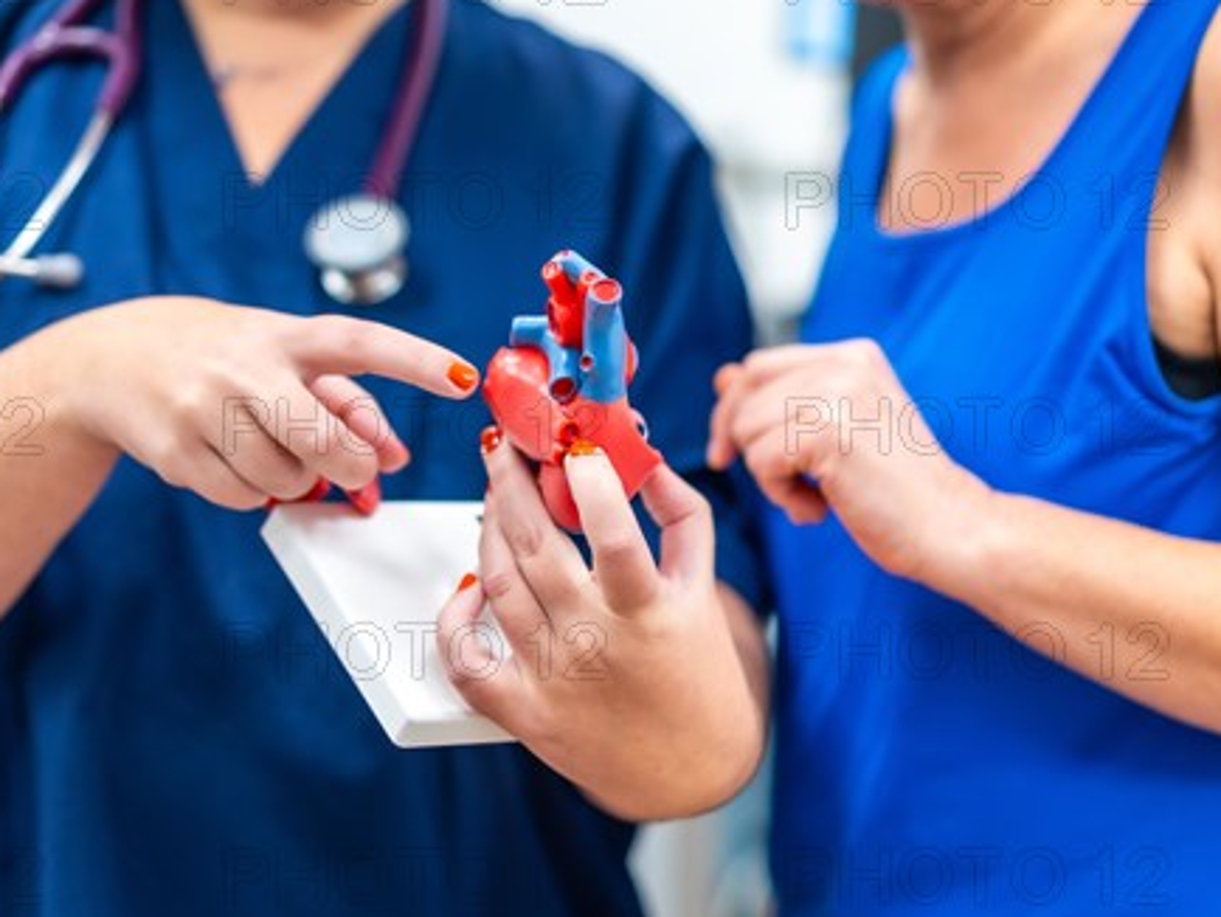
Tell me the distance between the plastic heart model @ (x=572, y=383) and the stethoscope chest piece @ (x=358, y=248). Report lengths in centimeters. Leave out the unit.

20.0

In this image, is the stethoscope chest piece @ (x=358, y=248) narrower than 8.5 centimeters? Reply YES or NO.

YES

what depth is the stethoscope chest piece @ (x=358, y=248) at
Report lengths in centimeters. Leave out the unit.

111.2

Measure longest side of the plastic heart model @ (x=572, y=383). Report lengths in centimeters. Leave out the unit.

10.8

